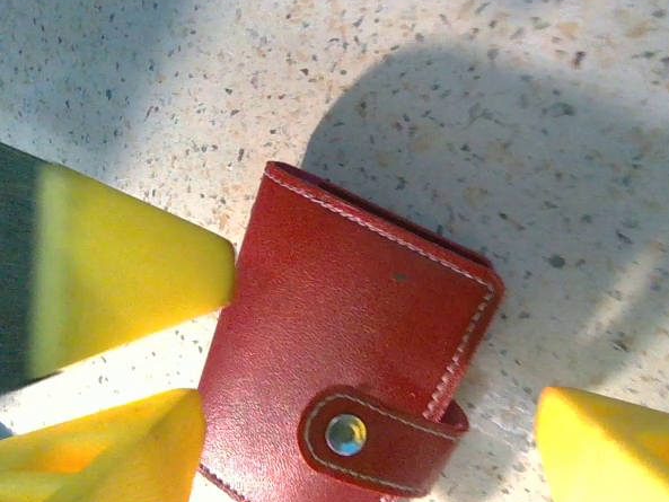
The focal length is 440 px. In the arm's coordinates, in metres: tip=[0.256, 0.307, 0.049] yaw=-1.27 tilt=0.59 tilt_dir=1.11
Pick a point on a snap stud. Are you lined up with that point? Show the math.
Snap stud: pixel (344, 432)
Spot straight below the gripper: (402, 380)
Offset right in the picture ≈ -0.012 m
Offset up in the picture ≈ -0.012 m
Picture right, in the arm's axes = (cos(yaw), sin(yaw)) = (cos(-1.27), sin(-1.27)) = (0.296, -0.955)
Picture up, in the arm's axes = (-sin(yaw), cos(yaw)) = (0.955, 0.296)
Move = offset right × picture right + offset up × picture up = -0.012 × (0.296, -0.955) + (-0.012) × (0.955, 0.296) = (-0.015, 0.008) m
New position = tip + move = (0.256, 0.307) + (-0.015, 0.008) = (0.241, 0.315) m
Length of the move = √((-0.015)² + 0.008²) = 0.017 m
Lined up (within 0.02 m)? 0.017 < 0.02, so yes
